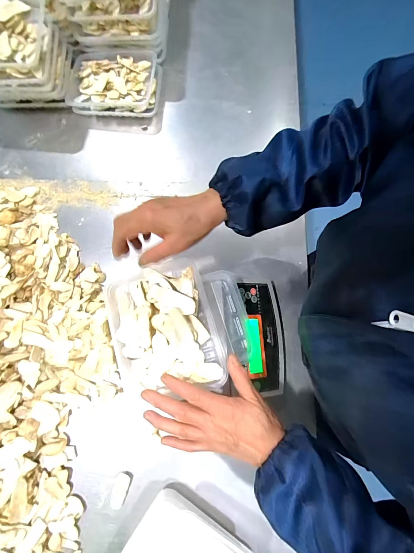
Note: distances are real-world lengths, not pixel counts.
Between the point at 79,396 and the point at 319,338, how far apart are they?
411 mm

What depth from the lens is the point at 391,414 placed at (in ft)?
0.60

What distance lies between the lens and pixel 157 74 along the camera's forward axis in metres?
0.61

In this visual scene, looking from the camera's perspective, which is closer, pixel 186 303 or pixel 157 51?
pixel 186 303

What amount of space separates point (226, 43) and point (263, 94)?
6.17 inches

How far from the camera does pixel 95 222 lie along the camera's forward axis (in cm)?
54.4

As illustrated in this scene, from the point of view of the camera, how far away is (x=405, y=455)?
0.569 feet

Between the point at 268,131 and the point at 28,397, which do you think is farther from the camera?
the point at 268,131

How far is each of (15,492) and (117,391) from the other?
18.7 cm

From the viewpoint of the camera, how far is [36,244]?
50.9 cm

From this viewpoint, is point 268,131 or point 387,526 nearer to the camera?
point 387,526

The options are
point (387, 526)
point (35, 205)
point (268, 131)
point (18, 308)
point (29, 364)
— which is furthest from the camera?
point (268, 131)

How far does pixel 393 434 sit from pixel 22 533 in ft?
1.70

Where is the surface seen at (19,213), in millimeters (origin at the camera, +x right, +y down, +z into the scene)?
(-349, -118, 517)

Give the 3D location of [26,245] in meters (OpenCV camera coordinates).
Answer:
(-0.324, -0.055, 0.497)

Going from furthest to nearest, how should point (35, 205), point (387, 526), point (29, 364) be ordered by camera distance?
point (35, 205) → point (29, 364) → point (387, 526)

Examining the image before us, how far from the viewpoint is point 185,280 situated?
0.39 metres

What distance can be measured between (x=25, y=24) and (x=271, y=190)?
21.37 inches

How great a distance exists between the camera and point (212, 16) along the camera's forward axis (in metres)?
0.64

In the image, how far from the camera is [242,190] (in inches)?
11.39

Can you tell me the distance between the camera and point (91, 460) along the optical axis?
0.46 metres

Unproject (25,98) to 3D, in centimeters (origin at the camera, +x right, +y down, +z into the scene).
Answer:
(-37.5, -36.6, 57.1)

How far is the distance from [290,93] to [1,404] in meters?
0.78
